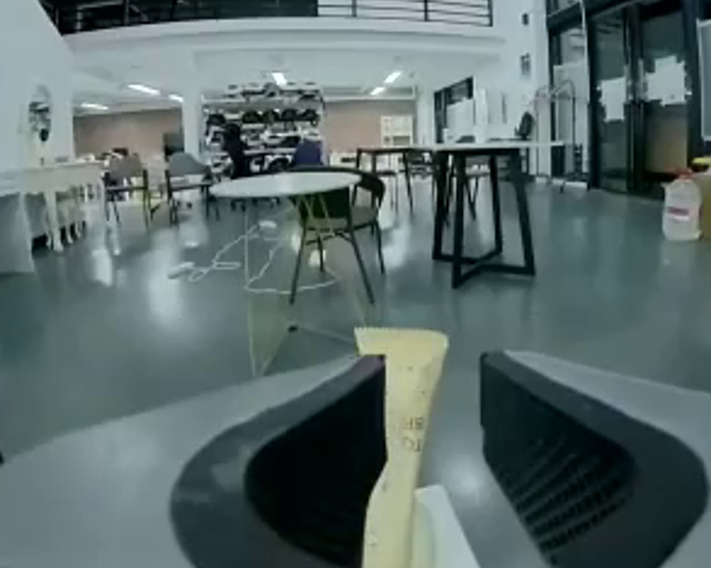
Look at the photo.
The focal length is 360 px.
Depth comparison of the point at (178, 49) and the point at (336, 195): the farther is the point at (178, 49).
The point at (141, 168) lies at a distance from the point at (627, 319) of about 16 ft.
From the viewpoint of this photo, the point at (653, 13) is 8 ft away.
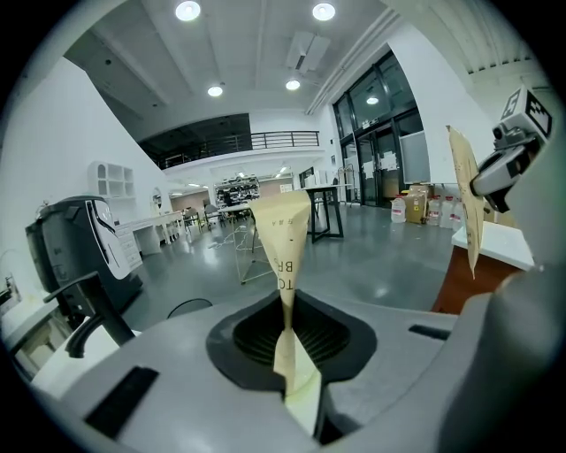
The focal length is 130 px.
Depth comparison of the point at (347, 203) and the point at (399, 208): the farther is the point at (347, 203).
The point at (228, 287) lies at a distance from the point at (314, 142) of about 23 ft.
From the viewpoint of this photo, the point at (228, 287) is 4 ft away.
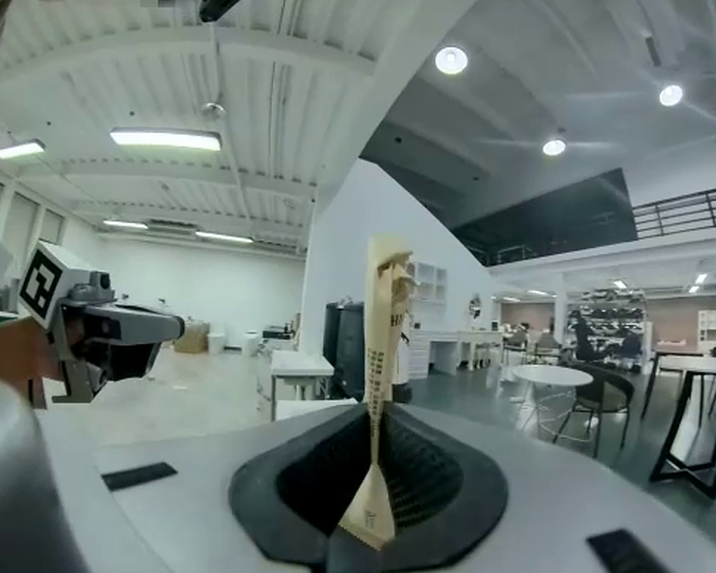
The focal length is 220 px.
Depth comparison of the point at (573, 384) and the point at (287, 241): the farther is the point at (287, 241).
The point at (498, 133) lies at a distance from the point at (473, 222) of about 11 ft.
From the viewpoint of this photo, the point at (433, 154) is 21 ft away.
